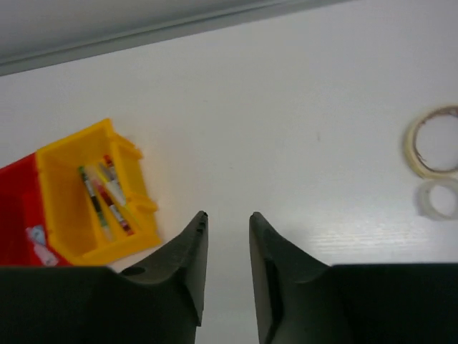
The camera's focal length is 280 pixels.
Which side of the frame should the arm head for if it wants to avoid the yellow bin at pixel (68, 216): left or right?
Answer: Right.
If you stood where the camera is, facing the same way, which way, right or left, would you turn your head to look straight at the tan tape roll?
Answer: Right.
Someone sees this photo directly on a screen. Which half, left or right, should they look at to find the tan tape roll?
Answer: Right.
